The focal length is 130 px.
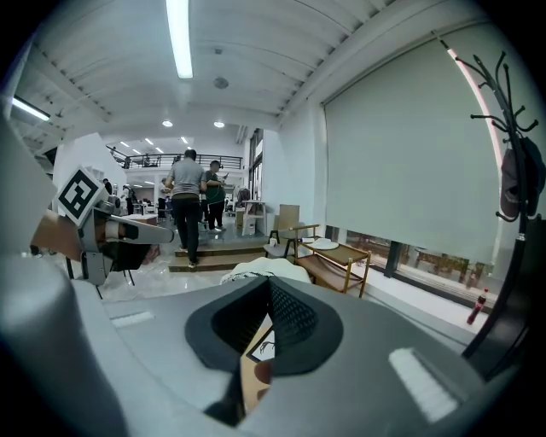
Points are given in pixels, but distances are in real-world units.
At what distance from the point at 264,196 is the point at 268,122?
70.39 inches

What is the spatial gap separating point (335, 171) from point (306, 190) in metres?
0.451

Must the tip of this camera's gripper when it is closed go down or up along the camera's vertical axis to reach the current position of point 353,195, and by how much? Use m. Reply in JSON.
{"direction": "up", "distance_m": 0.233}

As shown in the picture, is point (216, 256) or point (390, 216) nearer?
point (390, 216)

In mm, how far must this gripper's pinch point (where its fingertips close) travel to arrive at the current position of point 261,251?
2210

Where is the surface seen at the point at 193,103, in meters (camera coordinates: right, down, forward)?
(-1.401, -1.973, 1.727)

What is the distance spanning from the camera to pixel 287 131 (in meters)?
2.160

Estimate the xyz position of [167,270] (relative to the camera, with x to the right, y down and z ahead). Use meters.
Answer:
(-1.470, 0.850, 1.470)

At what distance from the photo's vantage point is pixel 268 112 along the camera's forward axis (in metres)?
2.256

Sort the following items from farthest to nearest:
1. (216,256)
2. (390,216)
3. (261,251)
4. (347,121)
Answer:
(261,251), (216,256), (347,121), (390,216)

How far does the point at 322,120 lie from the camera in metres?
1.529

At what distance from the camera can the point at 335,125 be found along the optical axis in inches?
53.62

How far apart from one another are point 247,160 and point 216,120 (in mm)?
3263

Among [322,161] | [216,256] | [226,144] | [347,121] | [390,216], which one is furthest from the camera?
[226,144]

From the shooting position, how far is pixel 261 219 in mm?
2788

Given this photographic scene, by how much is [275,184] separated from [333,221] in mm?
1544

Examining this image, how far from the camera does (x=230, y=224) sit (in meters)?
3.769

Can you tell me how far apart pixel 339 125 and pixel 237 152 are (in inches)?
187.73

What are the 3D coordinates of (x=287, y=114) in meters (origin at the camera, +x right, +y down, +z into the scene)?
(0.307, -1.762, 2.012)

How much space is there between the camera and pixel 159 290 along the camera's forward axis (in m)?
1.062

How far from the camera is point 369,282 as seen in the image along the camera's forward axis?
2.773 feet

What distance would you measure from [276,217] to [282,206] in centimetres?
35.6

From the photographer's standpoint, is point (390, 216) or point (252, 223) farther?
point (252, 223)

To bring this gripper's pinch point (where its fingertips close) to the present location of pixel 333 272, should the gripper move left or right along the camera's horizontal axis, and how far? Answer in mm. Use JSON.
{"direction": "right", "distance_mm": 554}

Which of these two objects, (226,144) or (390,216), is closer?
(390,216)

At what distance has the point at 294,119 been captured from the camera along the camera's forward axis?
191.5 cm

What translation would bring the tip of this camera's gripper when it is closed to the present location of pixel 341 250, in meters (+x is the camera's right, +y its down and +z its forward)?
(0.575, 0.254, 0.821)
